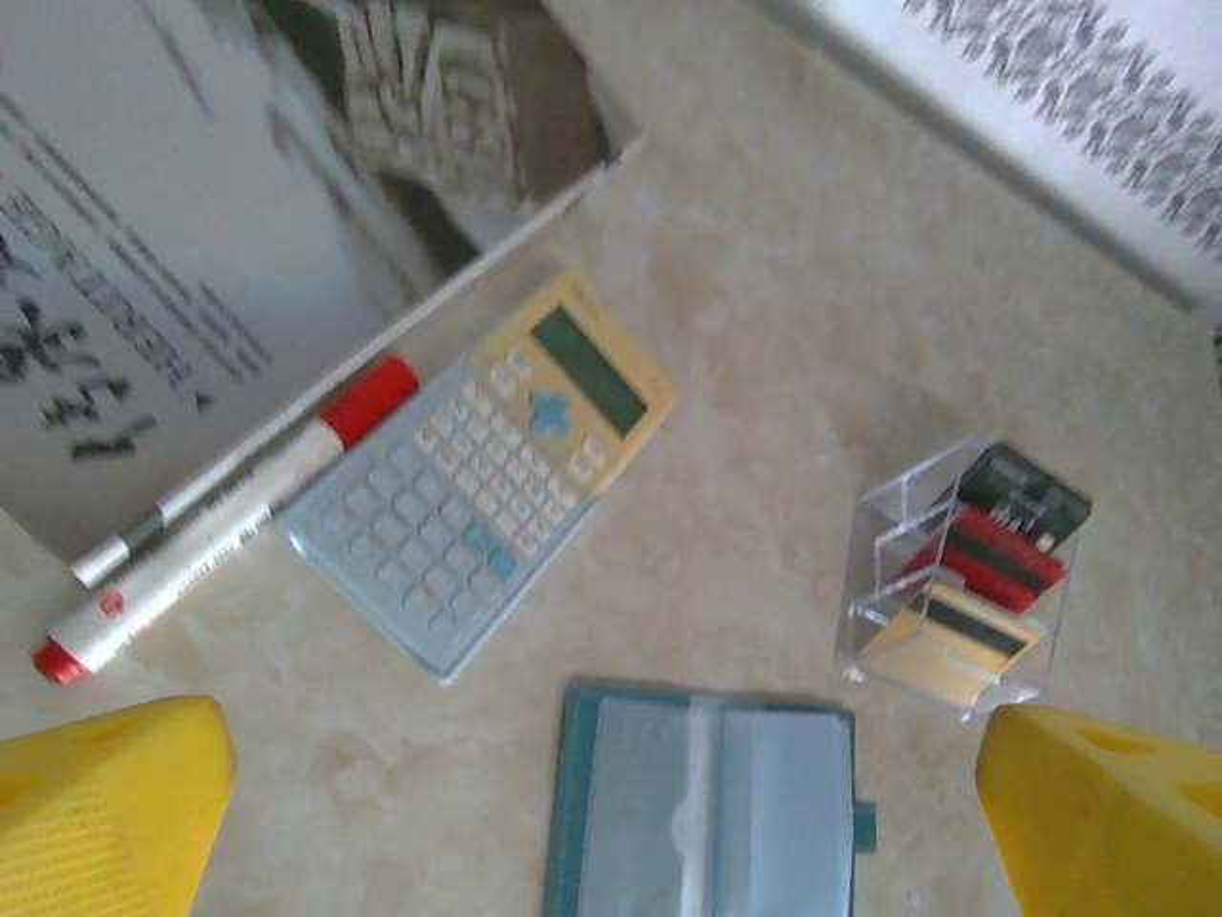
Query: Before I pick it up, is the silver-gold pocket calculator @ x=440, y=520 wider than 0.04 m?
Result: Yes
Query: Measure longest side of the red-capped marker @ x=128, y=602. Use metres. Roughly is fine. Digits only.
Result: 0.14
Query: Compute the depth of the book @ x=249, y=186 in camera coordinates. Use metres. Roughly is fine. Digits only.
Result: 0.24
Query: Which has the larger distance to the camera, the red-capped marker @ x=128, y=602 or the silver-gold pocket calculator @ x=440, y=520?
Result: silver-gold pocket calculator
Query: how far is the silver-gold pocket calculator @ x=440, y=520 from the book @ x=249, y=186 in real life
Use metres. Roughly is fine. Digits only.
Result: 0.13
